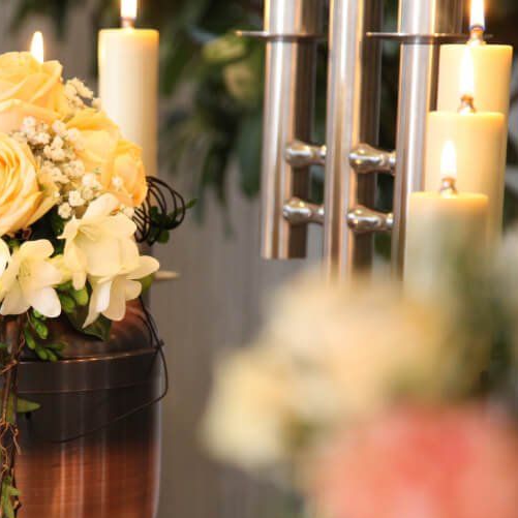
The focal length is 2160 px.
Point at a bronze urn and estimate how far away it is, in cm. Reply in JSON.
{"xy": [57, 495], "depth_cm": 147.9}
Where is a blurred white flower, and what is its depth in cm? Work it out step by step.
Position in the image: (329, 367)
Edges: (205, 421), (445, 315)
Size in the image = sqrt((445 - 205)^2 + (421 - 315)^2) = 262 px
Real size: about 10.9 cm
Distance from the camera = focal length * real size / size in the image = 2160 * 10.9 / 262 = 89.9 cm
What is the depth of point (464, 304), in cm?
89.6
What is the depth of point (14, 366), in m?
1.466
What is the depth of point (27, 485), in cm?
147.7
